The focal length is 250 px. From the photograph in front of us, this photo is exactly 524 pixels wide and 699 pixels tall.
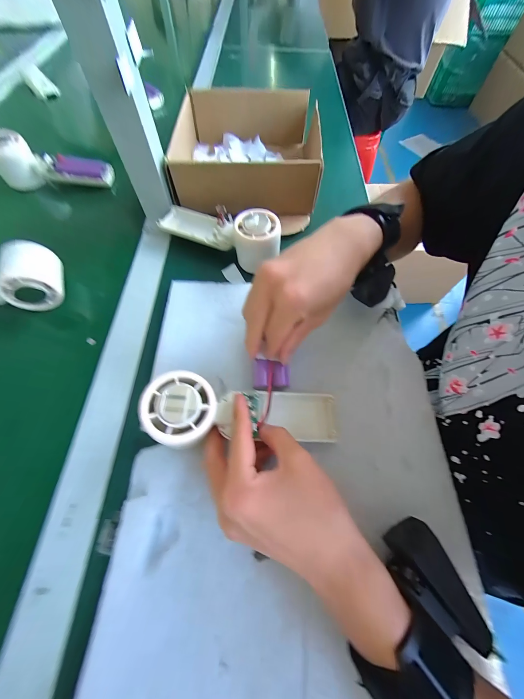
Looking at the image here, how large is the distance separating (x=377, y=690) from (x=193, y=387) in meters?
0.203

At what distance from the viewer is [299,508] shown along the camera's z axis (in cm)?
15.6

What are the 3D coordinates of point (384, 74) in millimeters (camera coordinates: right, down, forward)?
(426, -960, 880)

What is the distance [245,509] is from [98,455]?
0.557 feet

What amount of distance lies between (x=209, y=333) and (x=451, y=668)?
0.948 ft

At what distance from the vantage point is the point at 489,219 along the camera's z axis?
10.04 inches

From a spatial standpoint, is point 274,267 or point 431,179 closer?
point 274,267

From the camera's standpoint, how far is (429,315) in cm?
123.3

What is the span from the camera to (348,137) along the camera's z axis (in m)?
0.528

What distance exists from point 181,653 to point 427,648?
6.14 inches

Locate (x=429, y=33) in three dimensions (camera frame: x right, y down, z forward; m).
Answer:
(0.544, -1.023, 0.818)

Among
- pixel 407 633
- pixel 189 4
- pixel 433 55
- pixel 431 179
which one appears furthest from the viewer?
pixel 189 4

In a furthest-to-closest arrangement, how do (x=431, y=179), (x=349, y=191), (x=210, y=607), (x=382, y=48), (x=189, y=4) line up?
(x=189, y=4)
(x=382, y=48)
(x=349, y=191)
(x=431, y=179)
(x=210, y=607)

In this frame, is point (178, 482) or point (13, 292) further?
point (13, 292)

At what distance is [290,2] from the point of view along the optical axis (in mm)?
1199

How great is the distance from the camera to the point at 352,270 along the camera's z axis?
0.673 ft

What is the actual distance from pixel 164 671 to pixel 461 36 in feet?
6.887

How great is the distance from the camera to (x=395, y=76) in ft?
2.880

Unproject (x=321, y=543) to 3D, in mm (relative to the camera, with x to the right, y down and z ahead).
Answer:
(35, 115, 150)

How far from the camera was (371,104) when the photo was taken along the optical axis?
948 mm

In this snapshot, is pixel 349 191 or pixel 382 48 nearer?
pixel 349 191

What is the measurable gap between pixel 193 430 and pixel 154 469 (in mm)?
73

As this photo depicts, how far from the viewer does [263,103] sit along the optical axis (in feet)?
1.356
